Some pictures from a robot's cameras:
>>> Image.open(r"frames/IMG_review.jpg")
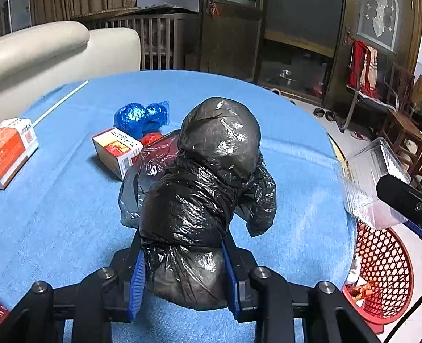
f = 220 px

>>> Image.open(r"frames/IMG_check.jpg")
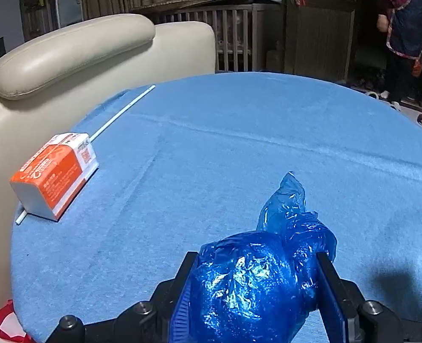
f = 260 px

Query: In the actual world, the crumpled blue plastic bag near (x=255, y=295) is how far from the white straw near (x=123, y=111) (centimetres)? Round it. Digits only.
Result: 63
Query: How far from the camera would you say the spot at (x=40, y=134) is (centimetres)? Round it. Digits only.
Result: 54
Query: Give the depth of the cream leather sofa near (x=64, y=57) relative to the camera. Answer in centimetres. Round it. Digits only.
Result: 51
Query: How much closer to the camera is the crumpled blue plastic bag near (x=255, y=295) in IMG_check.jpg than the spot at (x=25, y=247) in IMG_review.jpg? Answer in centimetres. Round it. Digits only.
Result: 11
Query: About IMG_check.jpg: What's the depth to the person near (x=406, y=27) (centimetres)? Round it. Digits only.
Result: 147
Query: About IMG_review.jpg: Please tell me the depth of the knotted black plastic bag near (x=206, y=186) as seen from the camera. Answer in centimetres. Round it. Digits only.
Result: 11
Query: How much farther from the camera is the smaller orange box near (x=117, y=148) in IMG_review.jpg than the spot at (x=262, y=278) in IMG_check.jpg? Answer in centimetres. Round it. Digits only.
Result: 21
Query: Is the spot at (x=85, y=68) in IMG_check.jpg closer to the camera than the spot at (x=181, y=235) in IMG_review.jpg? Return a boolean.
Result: false
